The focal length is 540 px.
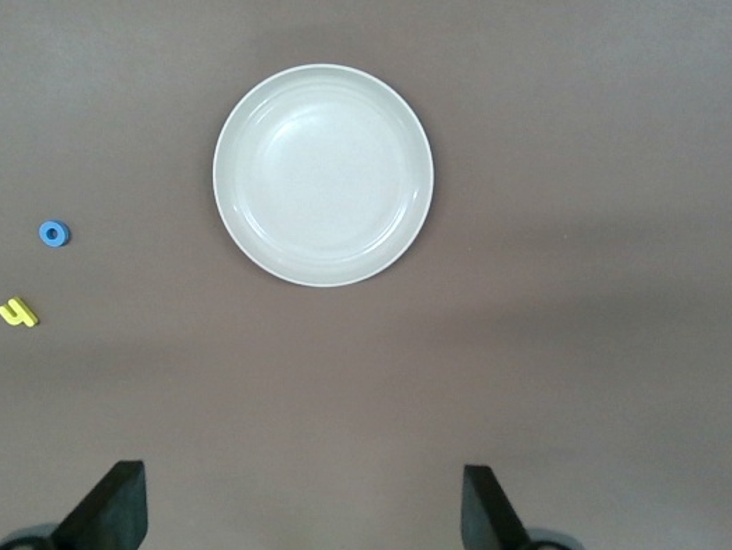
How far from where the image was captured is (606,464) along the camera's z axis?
597 millimetres

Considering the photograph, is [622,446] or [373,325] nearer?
[373,325]

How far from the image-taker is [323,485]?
0.597 metres

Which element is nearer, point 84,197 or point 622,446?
point 84,197

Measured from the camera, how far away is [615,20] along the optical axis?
0.479 m

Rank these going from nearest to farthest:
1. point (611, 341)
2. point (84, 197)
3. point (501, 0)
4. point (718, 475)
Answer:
point (501, 0) → point (84, 197) → point (611, 341) → point (718, 475)

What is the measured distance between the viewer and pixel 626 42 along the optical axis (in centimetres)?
48.4

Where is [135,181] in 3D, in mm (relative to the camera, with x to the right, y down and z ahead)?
(-220, -89, 504)

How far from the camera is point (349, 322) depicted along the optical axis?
0.546 meters

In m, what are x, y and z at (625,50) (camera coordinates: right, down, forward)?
(0.230, -0.199, 0.485)

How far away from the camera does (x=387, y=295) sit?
54.0cm

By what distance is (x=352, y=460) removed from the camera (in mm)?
589

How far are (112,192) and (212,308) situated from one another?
14.7cm

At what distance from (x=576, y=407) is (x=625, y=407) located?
0.170ft

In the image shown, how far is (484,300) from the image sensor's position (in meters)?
0.544

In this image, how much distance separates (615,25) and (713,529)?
0.556 metres

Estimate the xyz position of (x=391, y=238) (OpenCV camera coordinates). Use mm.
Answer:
(24, -34, 513)

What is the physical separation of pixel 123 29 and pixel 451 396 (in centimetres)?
47.2

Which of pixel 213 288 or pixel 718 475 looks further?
pixel 718 475

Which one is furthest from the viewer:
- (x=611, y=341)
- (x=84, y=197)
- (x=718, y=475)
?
(x=718, y=475)

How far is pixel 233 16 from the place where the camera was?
46.8 cm

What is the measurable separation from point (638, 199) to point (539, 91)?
0.142 meters

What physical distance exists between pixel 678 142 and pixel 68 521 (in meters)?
0.558
